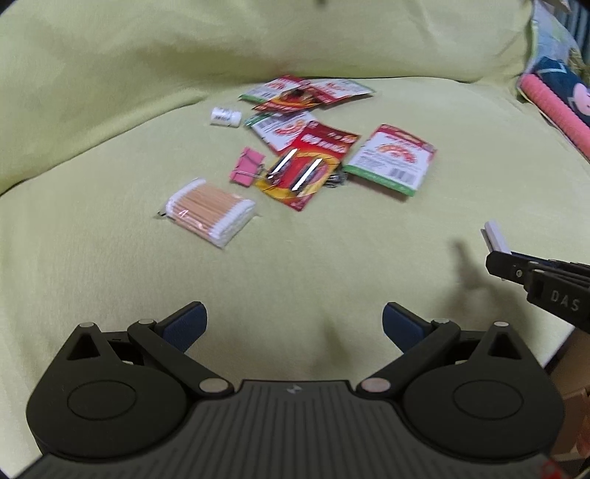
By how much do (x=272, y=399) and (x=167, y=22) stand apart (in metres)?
0.483

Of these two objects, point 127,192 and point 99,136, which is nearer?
point 127,192

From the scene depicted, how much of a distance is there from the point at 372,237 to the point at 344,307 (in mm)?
76

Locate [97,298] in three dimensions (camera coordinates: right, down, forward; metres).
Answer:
(-0.185, 0.053, 0.196)

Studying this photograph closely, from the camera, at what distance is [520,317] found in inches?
7.51

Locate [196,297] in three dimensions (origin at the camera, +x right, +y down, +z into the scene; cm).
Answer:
(-8.5, 4.7, 20.9)

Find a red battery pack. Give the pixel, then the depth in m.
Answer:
[309, 164], 0.296 m

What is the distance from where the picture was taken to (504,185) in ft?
0.967

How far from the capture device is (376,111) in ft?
1.260

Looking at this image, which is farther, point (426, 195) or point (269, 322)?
point (426, 195)

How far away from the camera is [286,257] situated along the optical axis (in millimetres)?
243

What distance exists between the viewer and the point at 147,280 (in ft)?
0.699

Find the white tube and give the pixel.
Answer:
(497, 235)

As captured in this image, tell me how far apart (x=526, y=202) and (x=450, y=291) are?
209 millimetres

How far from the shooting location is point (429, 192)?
0.279 m

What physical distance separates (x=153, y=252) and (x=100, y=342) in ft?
0.583

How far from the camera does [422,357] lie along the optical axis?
0.233 feet

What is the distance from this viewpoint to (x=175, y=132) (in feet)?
1.222
